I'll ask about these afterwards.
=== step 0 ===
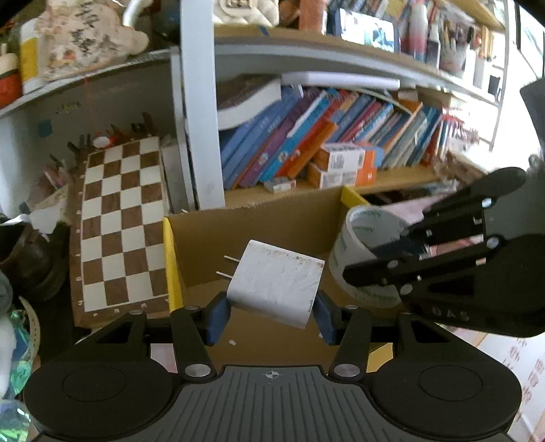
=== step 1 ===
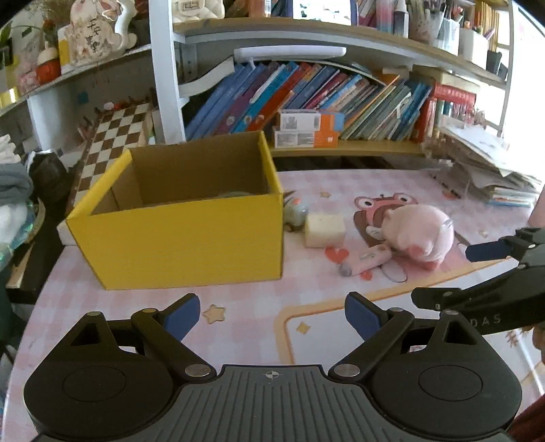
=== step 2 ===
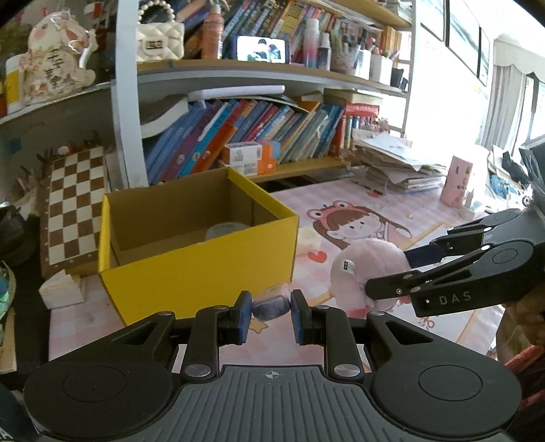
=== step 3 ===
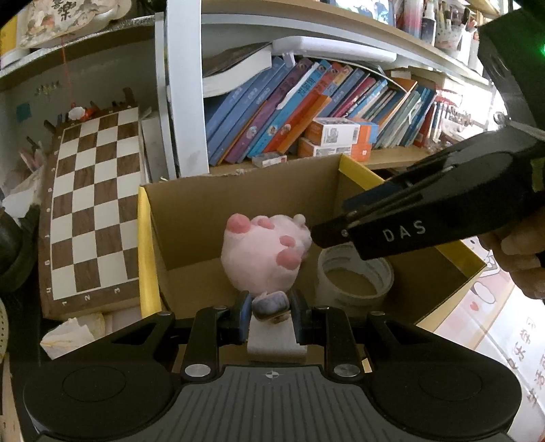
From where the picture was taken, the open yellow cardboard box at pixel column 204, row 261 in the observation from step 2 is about 27 cm away.
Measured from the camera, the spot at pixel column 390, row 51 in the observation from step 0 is 34 cm away.
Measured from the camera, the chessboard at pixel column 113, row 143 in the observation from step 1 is 42 cm away.
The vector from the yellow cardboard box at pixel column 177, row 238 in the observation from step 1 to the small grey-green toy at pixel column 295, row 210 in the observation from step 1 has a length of 18 cm.
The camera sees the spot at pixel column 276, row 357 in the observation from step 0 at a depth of 26 cm.
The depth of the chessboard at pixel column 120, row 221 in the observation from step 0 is 29 cm.
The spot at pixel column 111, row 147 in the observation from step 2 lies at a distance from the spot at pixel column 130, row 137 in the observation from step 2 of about 12 cm.
